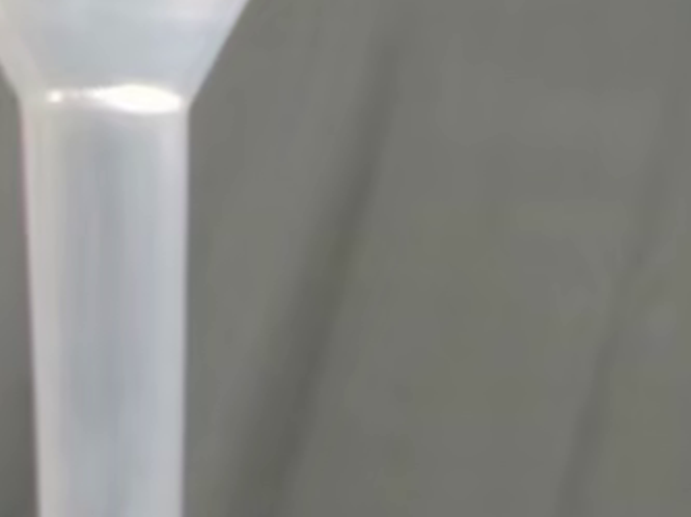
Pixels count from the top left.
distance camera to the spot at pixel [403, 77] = 102 cm
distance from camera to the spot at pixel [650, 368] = 92 cm
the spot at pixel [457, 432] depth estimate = 94 cm
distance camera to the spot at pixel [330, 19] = 104 cm
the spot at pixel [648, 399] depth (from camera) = 91 cm
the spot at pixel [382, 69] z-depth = 102 cm
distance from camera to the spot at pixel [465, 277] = 97 cm
